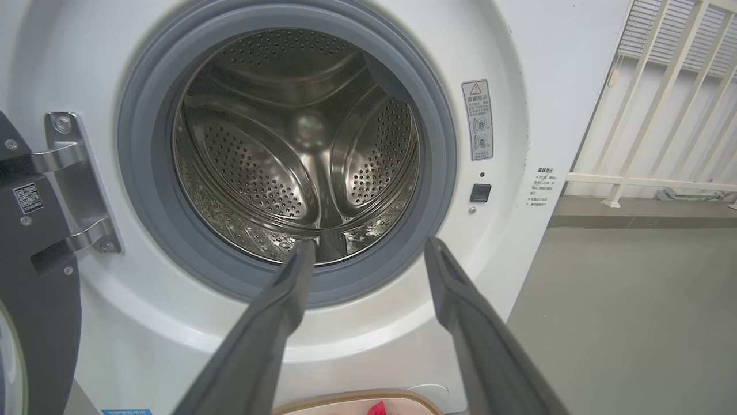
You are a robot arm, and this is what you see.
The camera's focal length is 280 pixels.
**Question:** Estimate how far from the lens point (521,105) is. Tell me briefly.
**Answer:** Point (521,105) sits 25.3 cm from the camera.

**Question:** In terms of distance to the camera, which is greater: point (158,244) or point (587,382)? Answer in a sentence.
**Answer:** Of point (158,244) and point (587,382), the more remote from the camera is point (587,382).

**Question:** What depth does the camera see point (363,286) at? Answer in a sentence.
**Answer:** From the look of it, point (363,286) is 36.0 cm from the camera.

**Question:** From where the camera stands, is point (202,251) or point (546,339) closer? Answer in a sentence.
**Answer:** The nearer to the camera, of point (202,251) and point (546,339), is point (202,251).

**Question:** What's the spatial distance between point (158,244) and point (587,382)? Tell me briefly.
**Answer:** The distance of point (158,244) from point (587,382) is about 91.1 cm.

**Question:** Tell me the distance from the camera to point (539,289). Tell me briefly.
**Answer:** Point (539,289) appears at a camera distance of 95.5 cm.

